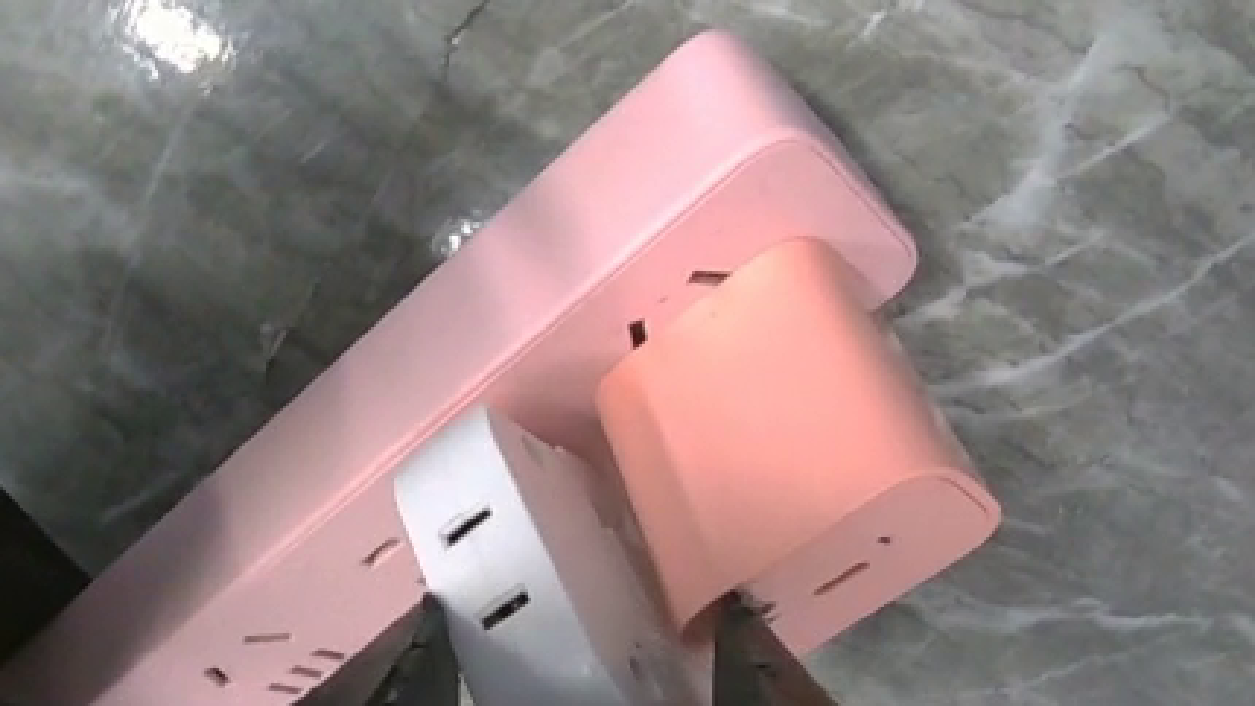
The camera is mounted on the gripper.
From the camera, which is not to the right of the other, the white plug near (547, 669) or the pink socket strip?
1) the white plug
2) the pink socket strip
2)

If I drag the pink socket strip straight away from the white plug near (547, 669), which way does it move in the image, left or right?
1) right
2) left
2)

If you read the image row by row starting at the bottom edge, which of the salmon-orange plug near (792, 462) or the white plug near (547, 669) comes up first?
1) the salmon-orange plug
2) the white plug
2)

